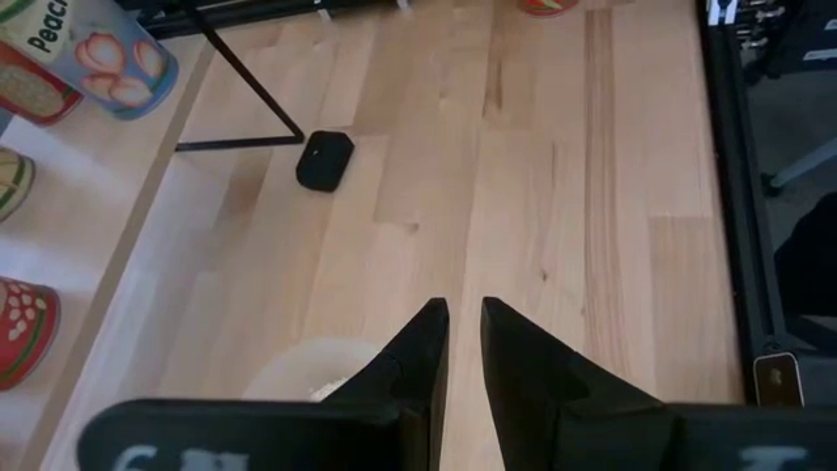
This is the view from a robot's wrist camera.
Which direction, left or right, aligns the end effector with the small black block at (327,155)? Left
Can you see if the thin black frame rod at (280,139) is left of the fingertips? Yes
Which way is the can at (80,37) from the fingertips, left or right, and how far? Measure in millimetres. Left: 232 millimetres
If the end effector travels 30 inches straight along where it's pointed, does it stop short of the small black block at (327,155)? No
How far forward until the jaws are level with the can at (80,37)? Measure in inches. 8.0 inches
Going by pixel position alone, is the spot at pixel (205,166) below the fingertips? No
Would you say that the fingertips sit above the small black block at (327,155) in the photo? No
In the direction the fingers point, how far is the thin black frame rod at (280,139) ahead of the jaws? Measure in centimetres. 39.7 centimetres
